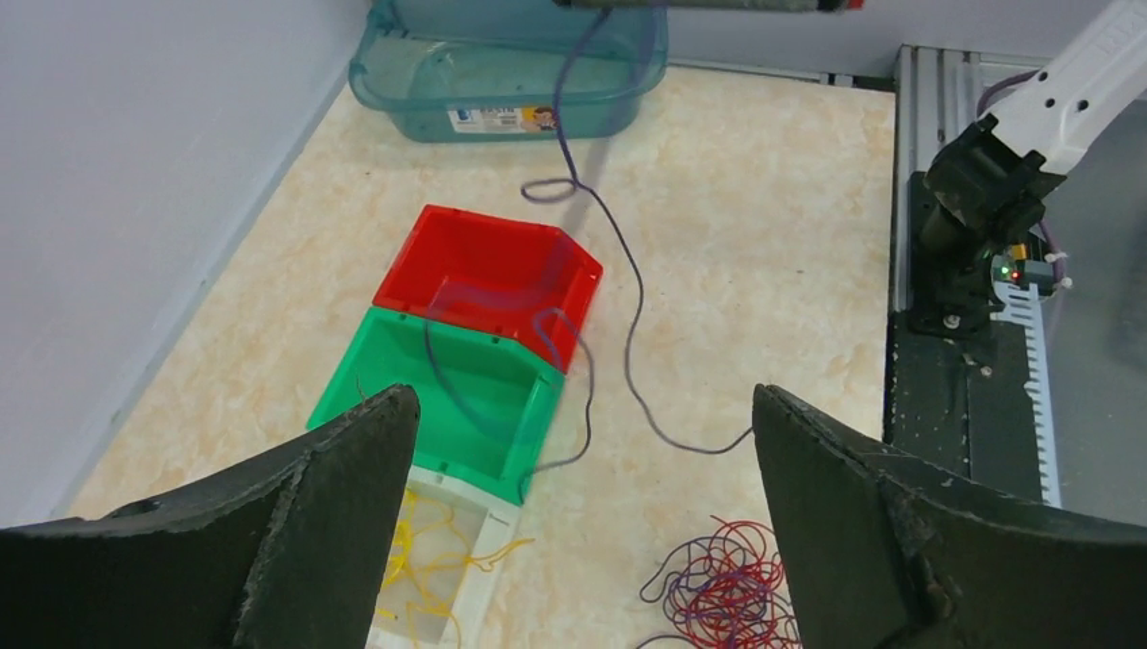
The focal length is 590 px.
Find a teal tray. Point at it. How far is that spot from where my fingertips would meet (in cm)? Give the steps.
Where the fingertips would meet: at (582, 400), depth ≈ 14.9 cm
Teal tray: at (483, 452), depth ≈ 52.7 cm
Ahead = object depth - fingertip depth = 52.7 - 14.9 = 37.8 cm
Right of the fingertips ≈ -9.0 cm
Down from the fingertips ≈ 9.6 cm
Total distance = √(ahead² + right² + down²) = √(37.8² + (-9.0)² + 9.6²) = 40.0 cm
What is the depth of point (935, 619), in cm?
7.2
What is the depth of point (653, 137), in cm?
69.9
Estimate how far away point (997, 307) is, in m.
0.532
